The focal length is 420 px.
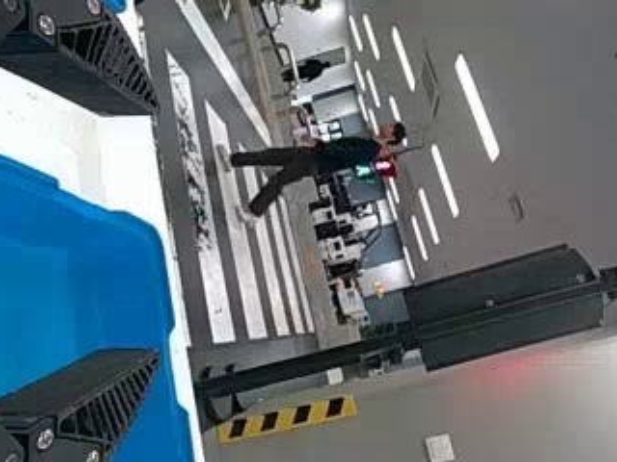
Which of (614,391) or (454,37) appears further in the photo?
(454,37)

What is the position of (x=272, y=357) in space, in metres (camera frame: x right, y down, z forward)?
(-0.328, 1.165, 3.866)

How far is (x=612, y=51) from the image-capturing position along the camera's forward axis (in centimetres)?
241.9

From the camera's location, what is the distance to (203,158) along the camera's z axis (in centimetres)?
343.3

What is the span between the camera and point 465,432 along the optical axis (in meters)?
2.150

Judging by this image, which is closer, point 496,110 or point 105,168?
point 105,168

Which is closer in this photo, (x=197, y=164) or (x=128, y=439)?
(x=128, y=439)

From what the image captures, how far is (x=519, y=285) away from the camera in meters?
1.635

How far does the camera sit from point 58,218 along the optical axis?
0.370 metres

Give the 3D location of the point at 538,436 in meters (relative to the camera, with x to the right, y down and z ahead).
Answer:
(1.162, 1.038, 2.086)

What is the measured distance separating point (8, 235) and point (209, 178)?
124.55 inches

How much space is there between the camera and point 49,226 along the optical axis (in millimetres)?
379

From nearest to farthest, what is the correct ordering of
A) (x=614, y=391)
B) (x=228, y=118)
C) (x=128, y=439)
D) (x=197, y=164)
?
(x=128, y=439), (x=614, y=391), (x=197, y=164), (x=228, y=118)

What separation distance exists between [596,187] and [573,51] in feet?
3.099

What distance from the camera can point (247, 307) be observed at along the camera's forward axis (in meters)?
3.564

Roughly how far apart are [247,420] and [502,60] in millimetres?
3677

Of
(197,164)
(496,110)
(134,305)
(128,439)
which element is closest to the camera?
(128,439)

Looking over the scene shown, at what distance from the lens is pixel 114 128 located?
0.604 meters

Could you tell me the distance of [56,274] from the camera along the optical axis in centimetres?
42.0

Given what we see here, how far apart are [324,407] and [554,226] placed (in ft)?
8.638

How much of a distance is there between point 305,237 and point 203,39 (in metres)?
4.040

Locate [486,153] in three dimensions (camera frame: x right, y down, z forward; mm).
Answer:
(2012, -882, 4683)

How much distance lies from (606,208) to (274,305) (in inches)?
120.34
